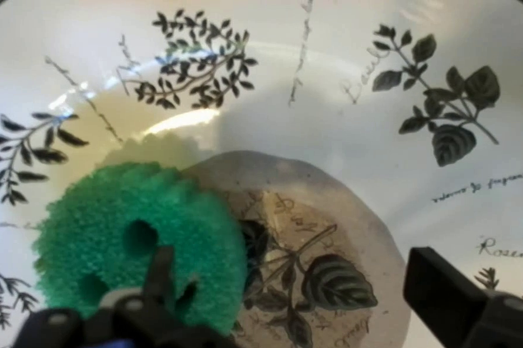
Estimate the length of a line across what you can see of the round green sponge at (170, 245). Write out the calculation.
Physical span ≈ 9.1 cm
Endpoints: (38, 228), (246, 256)
Span in the image = √((246 - 38)² + (256 - 228)²) = 210 px
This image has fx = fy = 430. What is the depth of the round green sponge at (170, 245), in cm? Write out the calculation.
Distance = focal length × physical span / span in the image = 430 × 9.1 / 210 = 18.6 cm
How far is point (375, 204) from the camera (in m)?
0.193
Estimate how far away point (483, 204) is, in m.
0.173
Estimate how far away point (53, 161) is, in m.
0.215
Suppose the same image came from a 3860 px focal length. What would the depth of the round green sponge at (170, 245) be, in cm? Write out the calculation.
Distance = focal length × physical span / span in the image = 3860 × 9.1 / 210 = 167.3 cm
